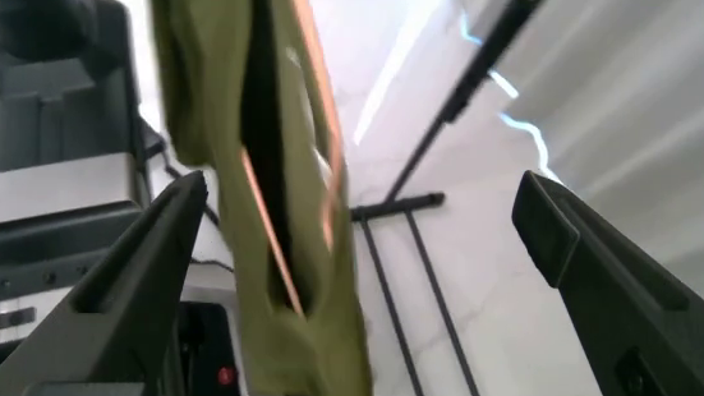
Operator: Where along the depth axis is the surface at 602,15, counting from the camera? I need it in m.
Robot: 1.137 m
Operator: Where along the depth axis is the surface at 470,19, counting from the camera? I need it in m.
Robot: 1.627 m
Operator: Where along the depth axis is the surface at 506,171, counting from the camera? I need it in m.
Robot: 1.400 m
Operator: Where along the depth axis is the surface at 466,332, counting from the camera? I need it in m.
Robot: 1.129 m
